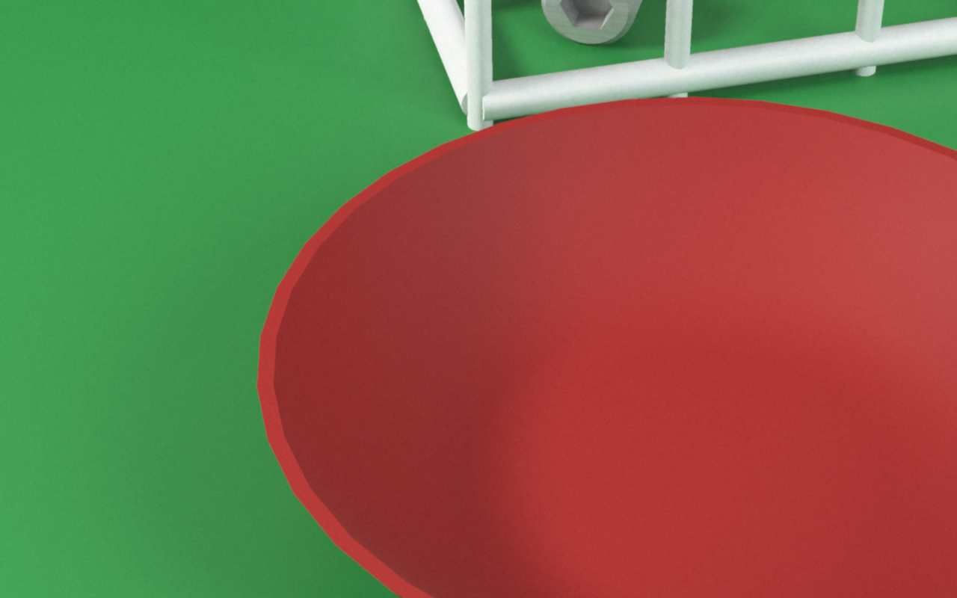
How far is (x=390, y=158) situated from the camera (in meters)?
0.479

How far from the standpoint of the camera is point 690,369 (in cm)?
41.0

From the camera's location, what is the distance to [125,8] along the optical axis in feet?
1.763

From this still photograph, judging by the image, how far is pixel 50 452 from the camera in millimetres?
400

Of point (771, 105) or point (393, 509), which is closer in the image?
point (393, 509)

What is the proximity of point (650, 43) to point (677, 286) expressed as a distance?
4.43 inches

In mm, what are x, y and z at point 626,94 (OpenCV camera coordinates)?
(36, -50, 489)

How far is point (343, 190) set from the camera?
1.539 ft

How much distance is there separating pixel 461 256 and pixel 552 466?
5.3 cm

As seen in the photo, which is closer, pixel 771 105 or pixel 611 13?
pixel 771 105

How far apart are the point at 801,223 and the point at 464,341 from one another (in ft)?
0.255

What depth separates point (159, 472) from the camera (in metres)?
0.395

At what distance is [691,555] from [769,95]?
0.543 feet

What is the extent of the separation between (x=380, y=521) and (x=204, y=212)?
13.0 cm

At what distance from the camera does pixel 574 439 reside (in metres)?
0.394

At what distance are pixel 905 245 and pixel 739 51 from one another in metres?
0.096

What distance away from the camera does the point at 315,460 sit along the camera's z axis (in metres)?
0.357

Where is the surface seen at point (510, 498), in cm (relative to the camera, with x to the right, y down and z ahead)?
(0.6, 3.8, 38.2)

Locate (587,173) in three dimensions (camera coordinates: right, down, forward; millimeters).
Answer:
(23, -27, 429)

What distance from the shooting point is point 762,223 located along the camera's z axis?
428mm

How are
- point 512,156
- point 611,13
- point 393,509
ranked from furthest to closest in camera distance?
point 611,13
point 512,156
point 393,509

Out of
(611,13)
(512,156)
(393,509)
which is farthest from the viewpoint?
(611,13)

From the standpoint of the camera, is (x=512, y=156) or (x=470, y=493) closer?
(x=470, y=493)
